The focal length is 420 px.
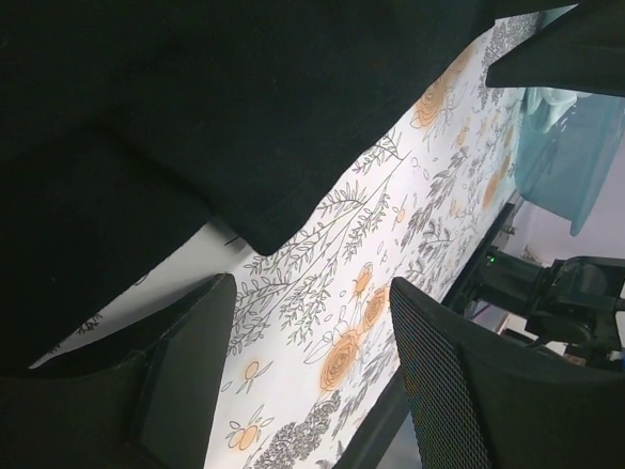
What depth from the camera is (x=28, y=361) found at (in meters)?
0.090

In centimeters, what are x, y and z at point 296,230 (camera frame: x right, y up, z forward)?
(-0.6, 0.2, 15.2)

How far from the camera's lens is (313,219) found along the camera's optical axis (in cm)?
18.5

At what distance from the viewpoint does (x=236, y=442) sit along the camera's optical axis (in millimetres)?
195

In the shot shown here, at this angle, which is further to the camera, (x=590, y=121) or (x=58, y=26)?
(x=590, y=121)

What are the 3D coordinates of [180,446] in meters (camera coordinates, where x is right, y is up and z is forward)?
(-0.030, -0.047, 0.093)

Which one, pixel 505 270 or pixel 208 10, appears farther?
pixel 505 270

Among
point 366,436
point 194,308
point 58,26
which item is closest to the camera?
point 58,26

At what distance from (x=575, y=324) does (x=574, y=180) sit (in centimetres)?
14.6

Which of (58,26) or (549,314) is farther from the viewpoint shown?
(549,314)

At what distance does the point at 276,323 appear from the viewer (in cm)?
18.8

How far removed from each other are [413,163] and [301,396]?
15.0 cm

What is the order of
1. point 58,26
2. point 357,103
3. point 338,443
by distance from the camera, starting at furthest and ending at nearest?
1. point 338,443
2. point 357,103
3. point 58,26

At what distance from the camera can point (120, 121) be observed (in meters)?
0.084

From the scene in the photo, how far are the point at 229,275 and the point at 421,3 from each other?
0.121 m

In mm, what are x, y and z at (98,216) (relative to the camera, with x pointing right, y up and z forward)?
(-47, 4, 92)

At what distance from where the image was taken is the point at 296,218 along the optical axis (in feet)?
0.487

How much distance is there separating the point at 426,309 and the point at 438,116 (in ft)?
0.594

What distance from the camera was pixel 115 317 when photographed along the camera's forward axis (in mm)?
120

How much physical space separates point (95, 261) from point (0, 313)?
2.0 cm

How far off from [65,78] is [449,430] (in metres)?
0.094

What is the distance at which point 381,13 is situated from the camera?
0.451 ft

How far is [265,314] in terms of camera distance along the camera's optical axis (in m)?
0.180
